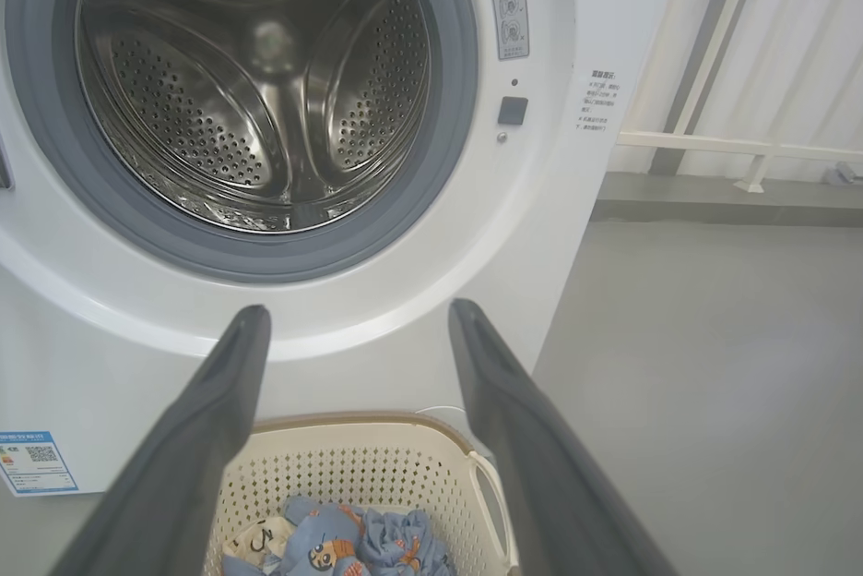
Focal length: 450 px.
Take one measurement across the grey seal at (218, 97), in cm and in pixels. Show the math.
Actual span ≈ 33.2 cm
Edges: (17, 97), (474, 97)
Apparent span = 474 - 17 = 457 px
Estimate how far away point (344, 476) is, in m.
0.525
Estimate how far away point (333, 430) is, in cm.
49.5
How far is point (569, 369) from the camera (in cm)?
79.8
